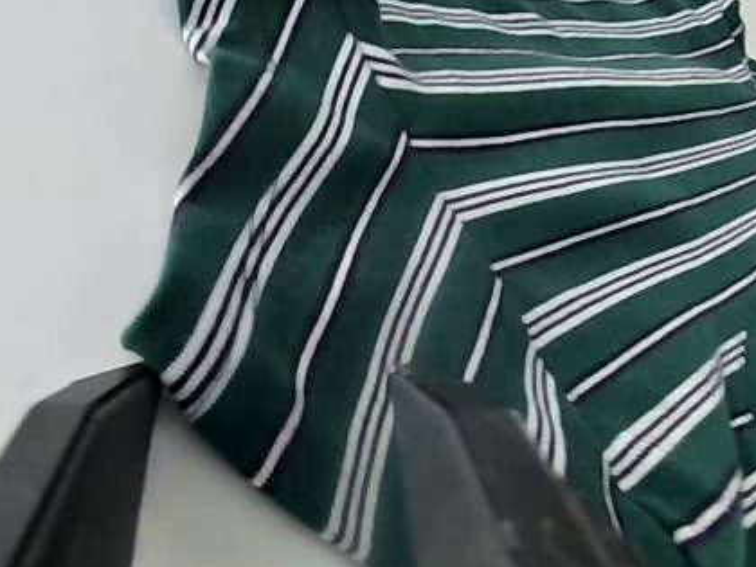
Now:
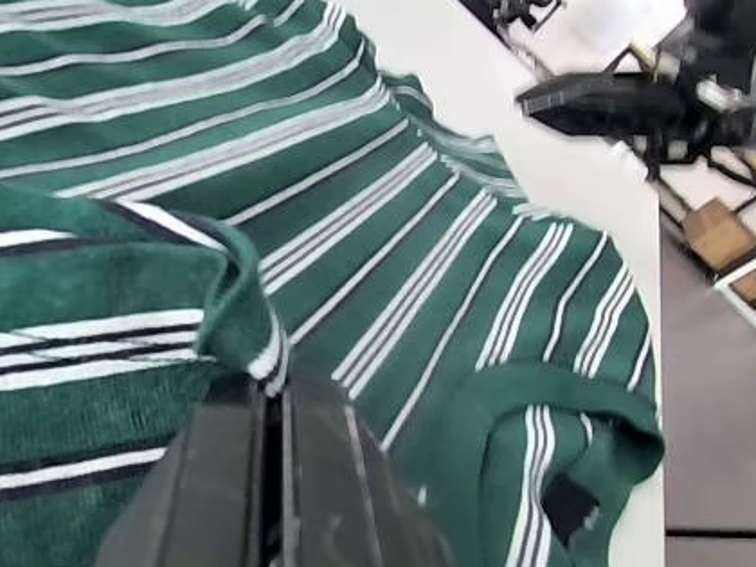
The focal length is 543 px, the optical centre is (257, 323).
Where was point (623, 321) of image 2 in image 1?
out of view
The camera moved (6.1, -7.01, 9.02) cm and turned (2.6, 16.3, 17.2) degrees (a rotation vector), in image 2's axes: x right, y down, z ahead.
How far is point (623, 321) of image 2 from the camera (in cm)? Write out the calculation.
Same point in image 1: out of view, so can't triangulate
Depth by eye ≈ 27.6 cm
